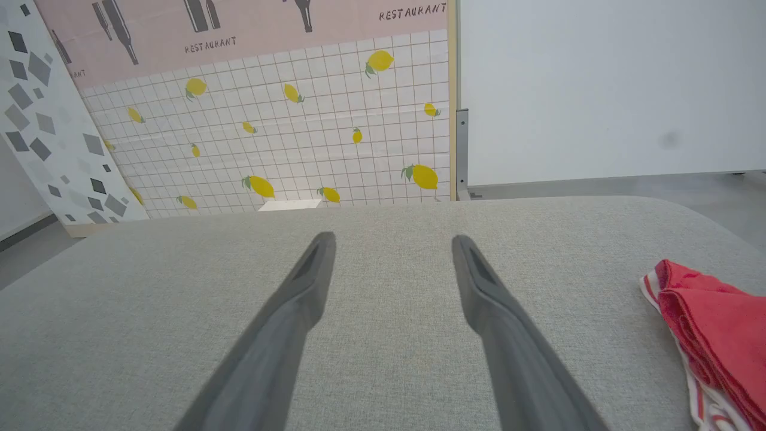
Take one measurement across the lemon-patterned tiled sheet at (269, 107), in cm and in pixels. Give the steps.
True size ≈ 47.6 cm
Edge pixels: (263, 55), (280, 199)
Apparent size = √((280 - 263)² + (199 - 55)²) = 145 px
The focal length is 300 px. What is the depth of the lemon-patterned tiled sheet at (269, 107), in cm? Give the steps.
Distance = focal length · true size / apparent size = 300 · 47.6 / 145 = 98.5 cm
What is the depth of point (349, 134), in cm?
94.5
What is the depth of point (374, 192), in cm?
103.6
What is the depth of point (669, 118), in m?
0.96
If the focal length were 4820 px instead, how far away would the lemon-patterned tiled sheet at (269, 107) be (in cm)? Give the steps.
Distance = focal length · true size / apparent size = 4820 · 47.6 / 145 = 1582.3 cm
